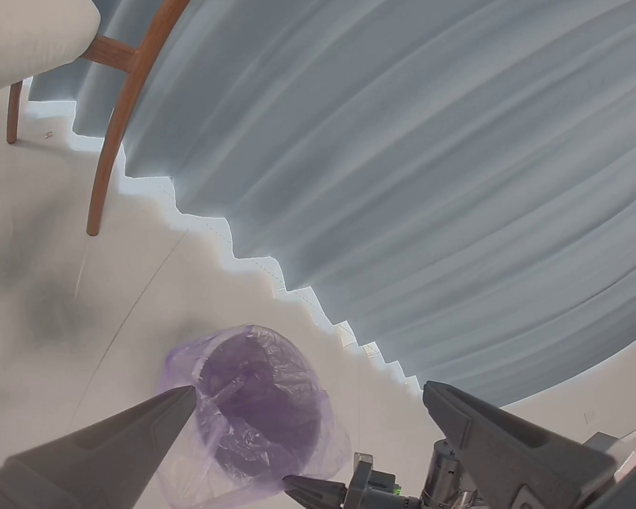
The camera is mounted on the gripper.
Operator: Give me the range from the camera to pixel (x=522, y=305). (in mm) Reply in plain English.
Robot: The depth is 783 millimeters.
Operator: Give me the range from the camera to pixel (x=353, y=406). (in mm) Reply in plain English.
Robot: The depth is 783 millimeters.
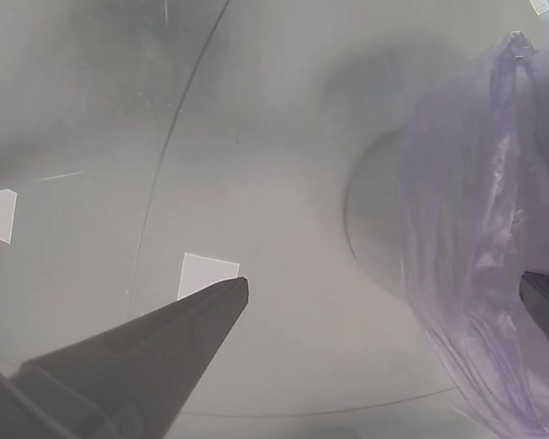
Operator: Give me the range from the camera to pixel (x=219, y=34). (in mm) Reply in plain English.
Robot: The depth is 228 millimeters.
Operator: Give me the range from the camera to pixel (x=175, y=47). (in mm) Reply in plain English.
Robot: The depth is 224 millimeters.
